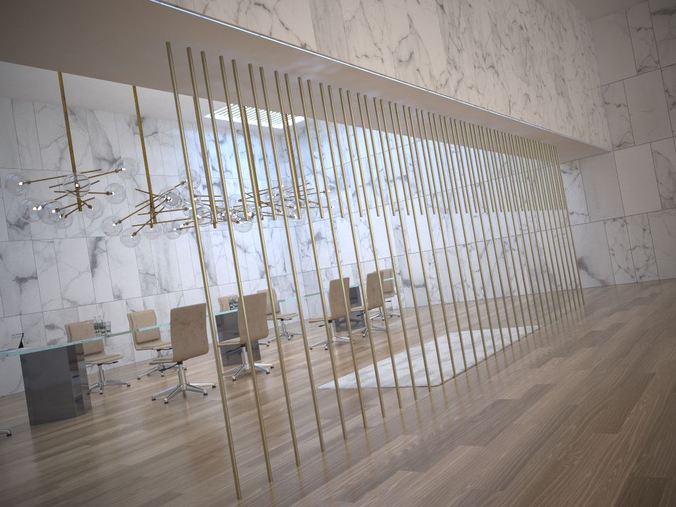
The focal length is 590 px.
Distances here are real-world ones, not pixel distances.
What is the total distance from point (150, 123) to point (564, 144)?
830 cm

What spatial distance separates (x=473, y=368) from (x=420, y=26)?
3.11 meters

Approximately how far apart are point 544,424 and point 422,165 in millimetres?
10378

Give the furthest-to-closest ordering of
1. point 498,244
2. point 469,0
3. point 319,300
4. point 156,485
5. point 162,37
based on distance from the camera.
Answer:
point 319,300 → point 498,244 → point 469,0 → point 156,485 → point 162,37

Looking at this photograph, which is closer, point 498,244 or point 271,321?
point 498,244

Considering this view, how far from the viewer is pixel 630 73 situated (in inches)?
423

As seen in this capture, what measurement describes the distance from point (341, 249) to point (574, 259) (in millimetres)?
5653

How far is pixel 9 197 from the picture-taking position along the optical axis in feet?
32.5

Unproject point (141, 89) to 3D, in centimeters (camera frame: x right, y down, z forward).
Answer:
(-361, -302, 1077)

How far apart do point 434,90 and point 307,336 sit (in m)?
6.75

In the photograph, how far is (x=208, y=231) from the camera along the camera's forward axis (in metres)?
13.3

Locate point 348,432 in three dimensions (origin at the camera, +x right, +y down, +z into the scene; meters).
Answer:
(0.07, 1.22, 3.99)

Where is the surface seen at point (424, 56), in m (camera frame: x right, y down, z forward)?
(0.74, -1.69, 5.03)

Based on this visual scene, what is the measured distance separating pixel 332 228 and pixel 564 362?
2489 mm

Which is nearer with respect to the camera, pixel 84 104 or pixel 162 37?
pixel 162 37

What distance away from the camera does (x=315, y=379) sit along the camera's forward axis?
6255 mm

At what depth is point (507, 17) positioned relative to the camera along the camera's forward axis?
7058 millimetres

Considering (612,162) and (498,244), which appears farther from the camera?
(498,244)

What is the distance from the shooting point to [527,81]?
289 inches

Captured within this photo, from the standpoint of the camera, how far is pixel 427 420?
395 cm

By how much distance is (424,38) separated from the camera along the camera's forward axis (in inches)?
200

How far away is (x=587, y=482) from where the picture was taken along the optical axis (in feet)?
8.41

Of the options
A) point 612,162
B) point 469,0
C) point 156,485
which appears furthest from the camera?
point 612,162
